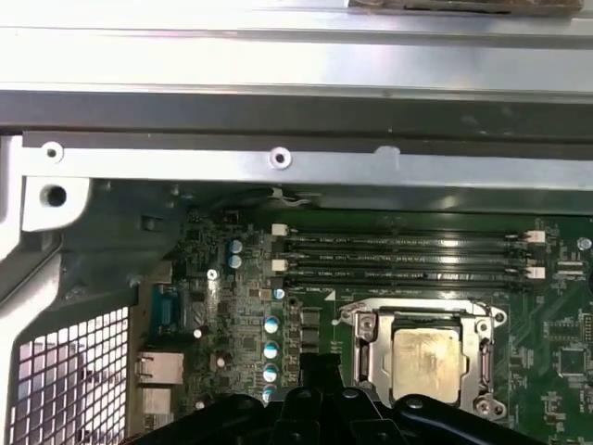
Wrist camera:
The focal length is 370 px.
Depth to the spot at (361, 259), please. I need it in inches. 8.8 inches
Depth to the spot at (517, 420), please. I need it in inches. 8.7 inches
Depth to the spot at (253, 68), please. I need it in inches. 10.1 inches
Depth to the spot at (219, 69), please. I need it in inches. 10.0 inches
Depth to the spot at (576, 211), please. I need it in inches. 8.4 inches
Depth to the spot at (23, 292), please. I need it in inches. 3.8 inches
